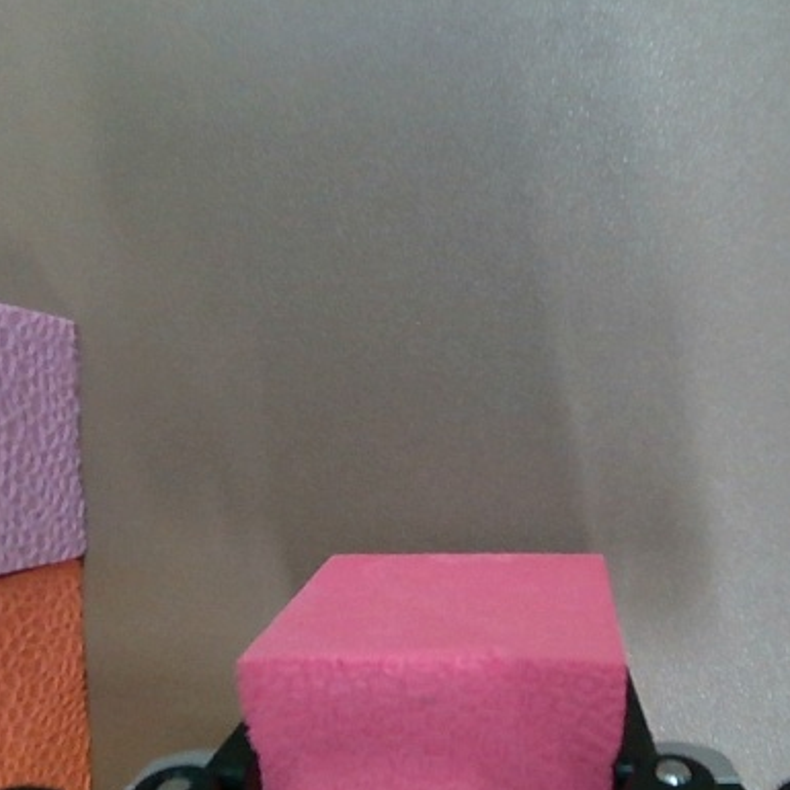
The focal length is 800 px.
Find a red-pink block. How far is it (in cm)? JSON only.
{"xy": [433, 698], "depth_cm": 11.7}
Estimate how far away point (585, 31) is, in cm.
19.1
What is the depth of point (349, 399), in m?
0.193
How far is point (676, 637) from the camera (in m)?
0.184
